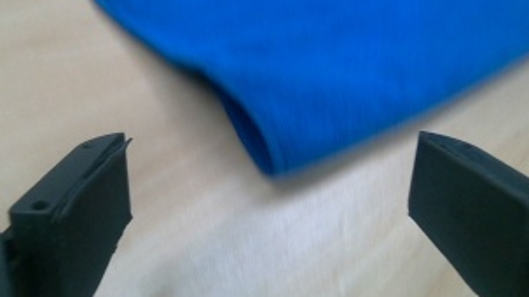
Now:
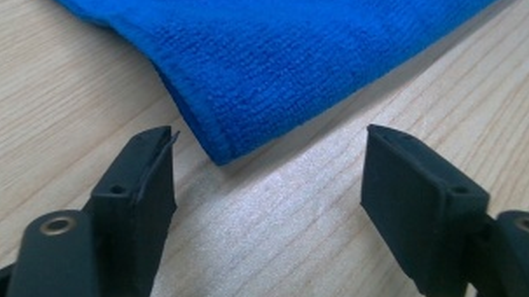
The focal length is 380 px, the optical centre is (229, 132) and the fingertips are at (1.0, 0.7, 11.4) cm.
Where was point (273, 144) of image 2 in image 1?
[314, 167]
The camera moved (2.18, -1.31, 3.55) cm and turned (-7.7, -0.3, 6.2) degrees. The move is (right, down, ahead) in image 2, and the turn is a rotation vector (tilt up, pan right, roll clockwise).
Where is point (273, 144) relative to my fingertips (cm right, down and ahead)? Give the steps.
Match in image 1: (314, 167)
Lens distortion: small
Corrected for the turn = (314, 167) rotated by (7.7, 0.3, -6.2) degrees = (316, 106)
Parallax in x = 316 - 273 = 43 px
Pixels from centre = 316 - 229 = 87 px
Depth = (focal length × move right - pixels from centre × move ahead) / parallax = (380 × 2.18 - 87 × 3.55) / 43 = (828.4 - 308.85) / 43 = 519.55 / 43 = 12.1 cm
Right of the camera = (x - centre x) × depth / focal length = (273 - 229) × 12.1 / 380 = 1.4 cm
Down from the camera = (y - centre y) × depth / focal length = (144 - 132) × 12.1 / 380 = 0.4 cm
From the fingertips = (right, down, depth) - fingertips = (1.4, 0.4, 12.1) - (1.0, 0.7, 11.4) = (0.4, -0.3, 0.7) cm
Would closing now pinch that exact spot? maybe
